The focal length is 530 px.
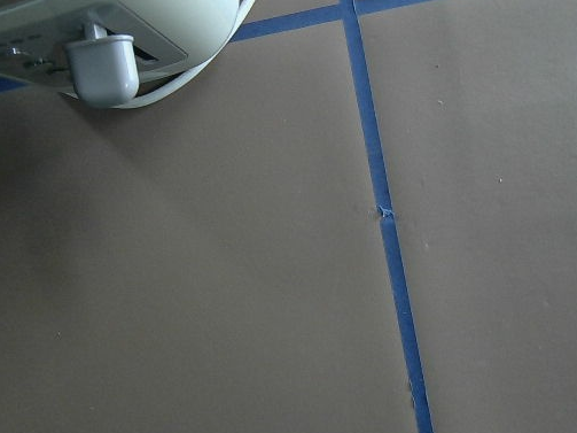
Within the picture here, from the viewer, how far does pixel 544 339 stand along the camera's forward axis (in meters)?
0.343

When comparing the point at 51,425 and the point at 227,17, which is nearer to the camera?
the point at 227,17

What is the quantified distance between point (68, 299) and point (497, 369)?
0.957 feet

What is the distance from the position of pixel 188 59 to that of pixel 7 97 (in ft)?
0.468

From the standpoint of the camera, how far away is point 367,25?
0.339m

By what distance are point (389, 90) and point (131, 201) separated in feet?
0.607

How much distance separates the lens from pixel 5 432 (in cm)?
38.0

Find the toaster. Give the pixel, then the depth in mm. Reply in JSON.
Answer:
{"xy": [92, 4], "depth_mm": 196}

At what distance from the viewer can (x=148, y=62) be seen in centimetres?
28.9

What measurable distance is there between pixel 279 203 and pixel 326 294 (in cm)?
6.8

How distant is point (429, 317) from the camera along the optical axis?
349 millimetres

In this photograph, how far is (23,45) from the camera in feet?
0.718

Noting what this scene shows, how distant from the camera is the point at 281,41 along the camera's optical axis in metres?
0.344

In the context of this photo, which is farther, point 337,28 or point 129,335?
point 129,335

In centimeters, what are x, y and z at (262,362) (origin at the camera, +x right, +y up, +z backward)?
(-1.8, -9.8, -36.1)

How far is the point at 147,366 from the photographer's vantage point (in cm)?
36.8

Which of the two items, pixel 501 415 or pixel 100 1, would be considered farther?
pixel 501 415

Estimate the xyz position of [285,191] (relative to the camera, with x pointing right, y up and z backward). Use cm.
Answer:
(-0.2, 1.7, -35.1)
